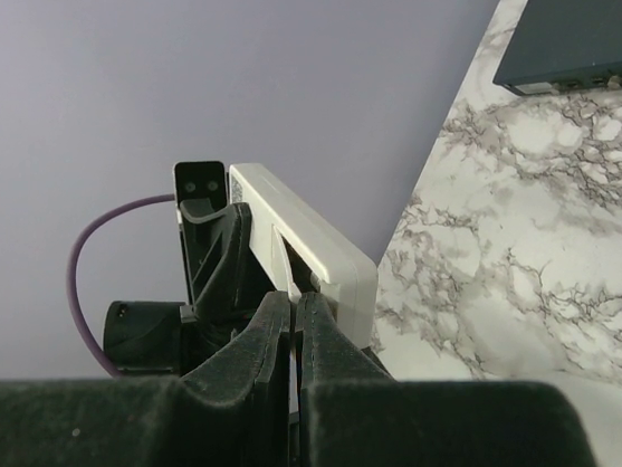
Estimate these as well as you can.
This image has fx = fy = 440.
Q: Distance of pixel (x=35, y=132) relative to pixel (x=384, y=58) (millimetres)?
A: 507 mm.
Q: Distance of pixel (x=512, y=241) from the lens (millimetres)?
A: 471 mm.
Q: Measure the straight-line distance from pixel (x=342, y=10) to pixel (x=512, y=241). [millimetres]
A: 413 mm.
Q: pixel (x=506, y=144) further from lens than pixel (x=384, y=58)
Reply YES or NO.
A: NO.
